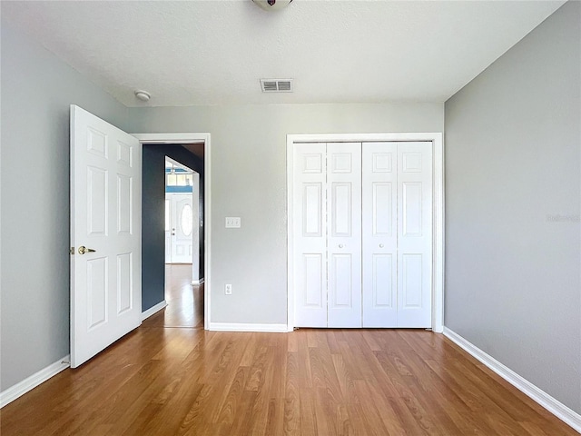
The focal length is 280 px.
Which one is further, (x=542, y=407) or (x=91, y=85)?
(x=91, y=85)

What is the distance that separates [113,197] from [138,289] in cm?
104

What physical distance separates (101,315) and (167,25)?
228cm

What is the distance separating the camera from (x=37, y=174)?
1.91m

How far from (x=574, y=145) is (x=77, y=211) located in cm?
324

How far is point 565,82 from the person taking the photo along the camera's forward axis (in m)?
1.58

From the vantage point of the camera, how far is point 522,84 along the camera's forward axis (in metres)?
1.86

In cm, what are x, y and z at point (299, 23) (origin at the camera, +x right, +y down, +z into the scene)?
(5, -120, 170)

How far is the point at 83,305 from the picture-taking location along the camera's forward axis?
2.12 meters

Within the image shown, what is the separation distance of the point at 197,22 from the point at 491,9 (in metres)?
1.74

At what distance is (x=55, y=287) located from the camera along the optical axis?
2.05 meters

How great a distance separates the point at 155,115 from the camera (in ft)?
9.62

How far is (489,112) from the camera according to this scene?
2188 millimetres

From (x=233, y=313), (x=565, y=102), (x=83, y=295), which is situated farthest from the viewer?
(x=233, y=313)

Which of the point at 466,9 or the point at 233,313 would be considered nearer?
the point at 466,9

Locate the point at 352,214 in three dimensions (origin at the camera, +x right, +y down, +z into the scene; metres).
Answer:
(0.65, -0.03, 2.89)

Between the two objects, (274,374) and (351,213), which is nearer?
(274,374)

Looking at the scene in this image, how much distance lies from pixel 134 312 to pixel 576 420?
3.46m

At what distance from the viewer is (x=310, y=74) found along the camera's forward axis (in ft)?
7.50

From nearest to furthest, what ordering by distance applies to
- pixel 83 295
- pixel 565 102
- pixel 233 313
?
pixel 565 102
pixel 83 295
pixel 233 313

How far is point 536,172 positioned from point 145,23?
8.61ft

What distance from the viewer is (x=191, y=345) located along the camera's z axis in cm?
252

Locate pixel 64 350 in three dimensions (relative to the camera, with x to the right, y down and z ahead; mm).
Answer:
(-1738, 1018, 2121)
